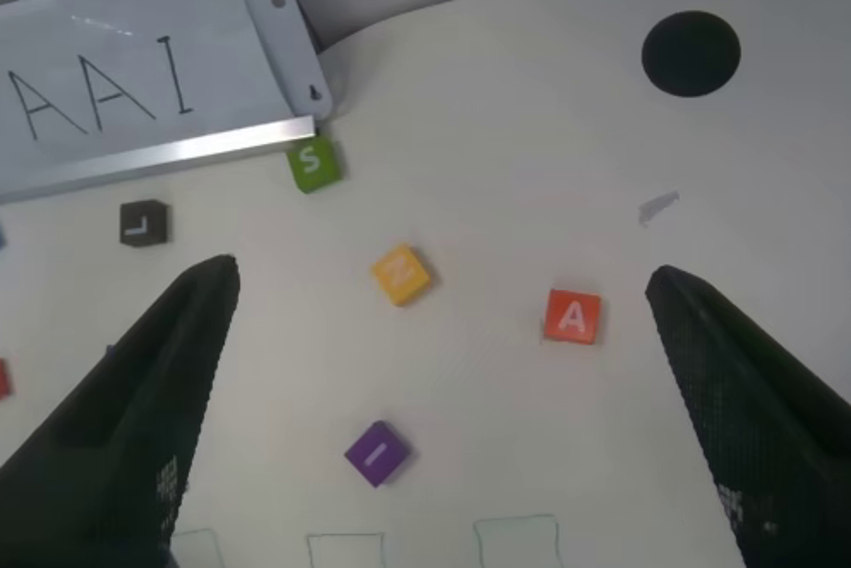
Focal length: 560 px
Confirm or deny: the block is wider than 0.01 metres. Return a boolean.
True
